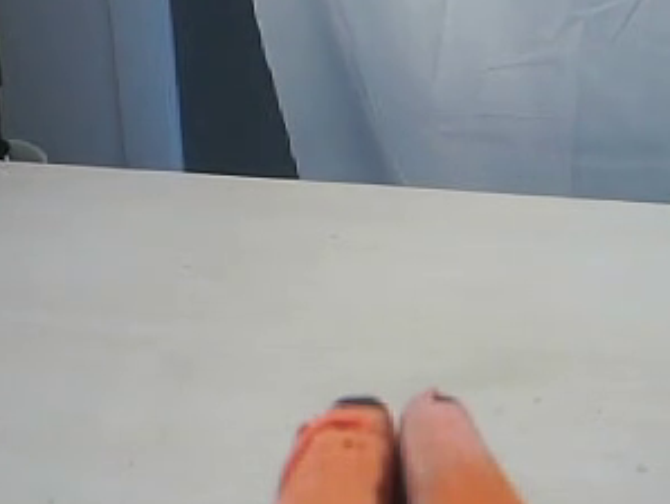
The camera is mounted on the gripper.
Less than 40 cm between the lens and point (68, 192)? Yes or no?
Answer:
no
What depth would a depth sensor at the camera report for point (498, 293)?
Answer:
62.1 cm
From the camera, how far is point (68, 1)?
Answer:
99.8 cm
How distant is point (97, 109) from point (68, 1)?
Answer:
10.1 cm
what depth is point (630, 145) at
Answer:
84.3 cm
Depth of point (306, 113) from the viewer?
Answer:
89.8 cm
